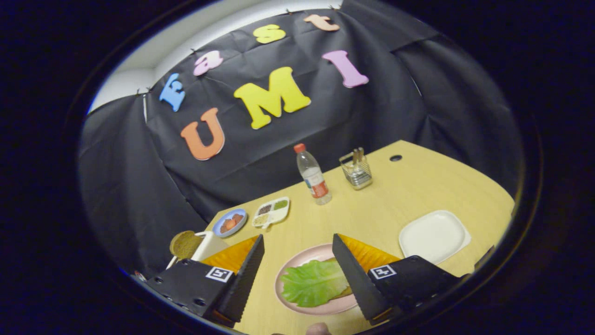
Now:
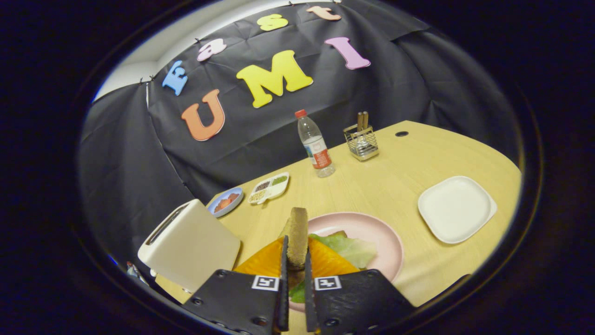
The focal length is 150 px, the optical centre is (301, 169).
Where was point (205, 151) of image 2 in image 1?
[206, 170]
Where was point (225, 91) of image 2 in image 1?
[223, 111]
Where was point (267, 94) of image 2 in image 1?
[265, 115]
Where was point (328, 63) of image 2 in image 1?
[326, 81]
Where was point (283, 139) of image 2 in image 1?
[282, 162]
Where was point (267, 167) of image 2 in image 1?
[268, 188]
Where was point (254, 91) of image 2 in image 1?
[252, 111]
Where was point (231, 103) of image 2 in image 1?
[230, 123]
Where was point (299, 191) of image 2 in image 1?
[299, 217]
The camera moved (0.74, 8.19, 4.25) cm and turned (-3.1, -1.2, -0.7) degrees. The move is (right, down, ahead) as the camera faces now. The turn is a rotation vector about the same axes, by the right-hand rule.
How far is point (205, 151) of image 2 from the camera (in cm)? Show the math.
Match in image 1: (206, 170)
Lens distortion: too large to triangulate
Depth ~ 76.5 cm
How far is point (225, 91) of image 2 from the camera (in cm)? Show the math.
Match in image 1: (223, 111)
Lens distortion: too large to triangulate
Depth ~ 66.7 cm
